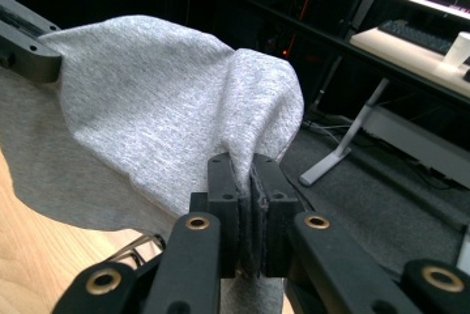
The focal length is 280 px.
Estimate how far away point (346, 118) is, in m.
1.927
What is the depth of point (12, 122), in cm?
17.2
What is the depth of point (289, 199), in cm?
7.8
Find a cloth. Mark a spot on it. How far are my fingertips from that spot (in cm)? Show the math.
Where the fingertips would meet: at (237, 173), depth: about 11.2 cm
Cloth: at (162, 100), depth: about 16.2 cm
Ahead = object depth - fingertip depth = 16.2 - 11.2 = 5.0 cm
Right of the fingertips: about -3.9 cm
Down from the fingertips: about -3.9 cm
Distance = sqrt(ahead^2 + right^2 + down^2) = sqrt(5.0^2 + (-3.9)^2 + (-3.9)^2) = 7.4 cm
